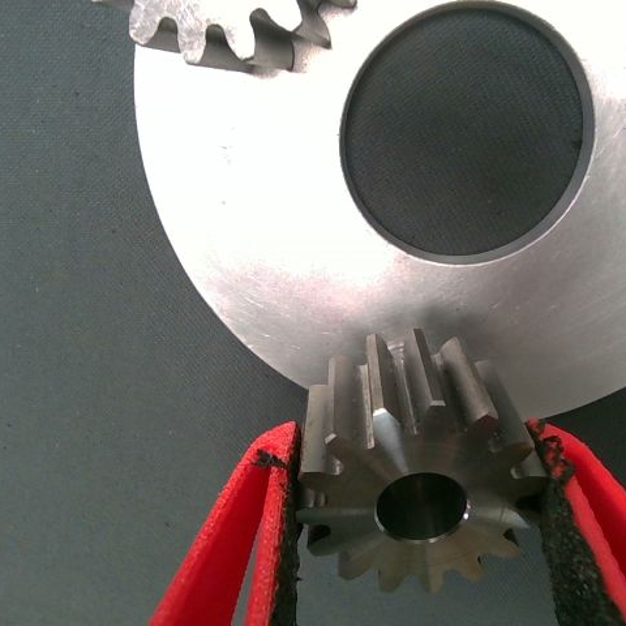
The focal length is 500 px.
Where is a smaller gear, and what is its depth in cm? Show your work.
Position in the image: (417, 487)
Edges: (303, 455), (541, 467)
Size in pixels = √((541 − 303)² + (467 − 455)²) = 238 px
Physical size ≈ 3.9 cm
Distance from the camera = focal length × physical size / size in pixels = 500 × 3.9 / 238 = 8.2 cm
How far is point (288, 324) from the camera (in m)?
0.12
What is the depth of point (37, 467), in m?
0.16
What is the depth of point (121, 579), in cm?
17.5
